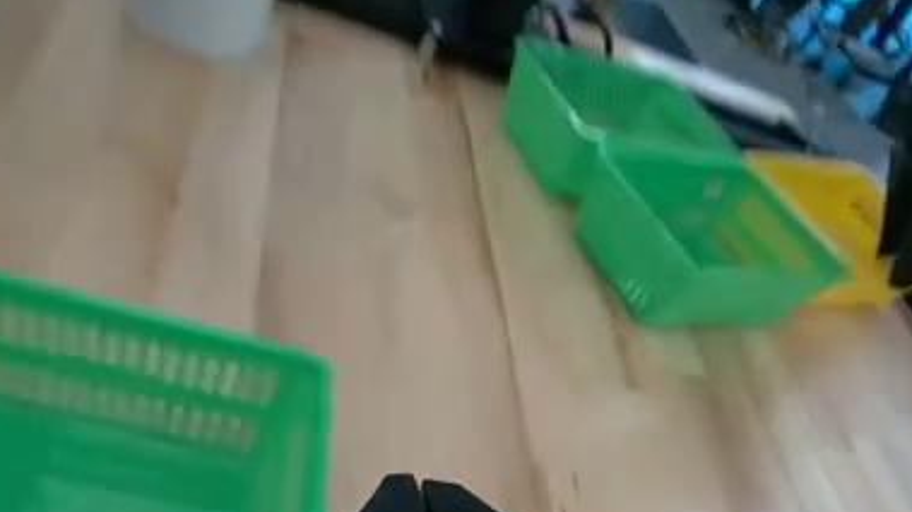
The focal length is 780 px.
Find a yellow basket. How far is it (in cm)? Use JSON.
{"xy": [833, 193], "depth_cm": 62.9}
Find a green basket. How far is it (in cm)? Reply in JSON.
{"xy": [37, 457], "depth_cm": 28.1}
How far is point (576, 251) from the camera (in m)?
0.505
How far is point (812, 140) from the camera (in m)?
0.759
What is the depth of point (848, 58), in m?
4.229
